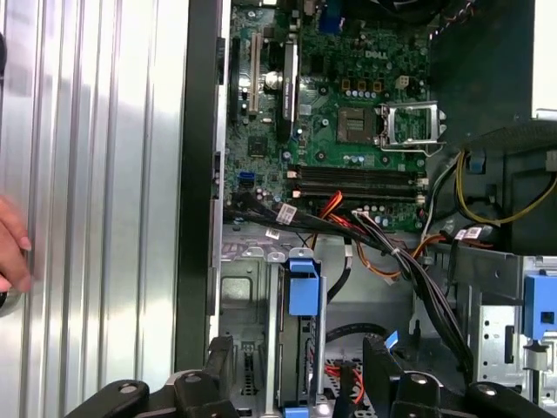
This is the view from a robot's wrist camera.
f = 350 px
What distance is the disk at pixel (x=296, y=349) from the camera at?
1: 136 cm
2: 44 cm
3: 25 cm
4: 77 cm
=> 3: 25 cm
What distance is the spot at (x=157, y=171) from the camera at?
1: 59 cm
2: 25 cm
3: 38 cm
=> 3: 38 cm
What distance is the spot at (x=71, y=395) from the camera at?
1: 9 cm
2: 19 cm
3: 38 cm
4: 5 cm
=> 3: 38 cm
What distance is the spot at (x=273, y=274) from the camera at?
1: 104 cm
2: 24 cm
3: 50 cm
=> 2: 24 cm
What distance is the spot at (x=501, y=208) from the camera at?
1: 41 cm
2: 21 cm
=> 1: 41 cm
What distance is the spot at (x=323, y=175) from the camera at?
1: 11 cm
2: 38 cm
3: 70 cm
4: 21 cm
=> 2: 38 cm
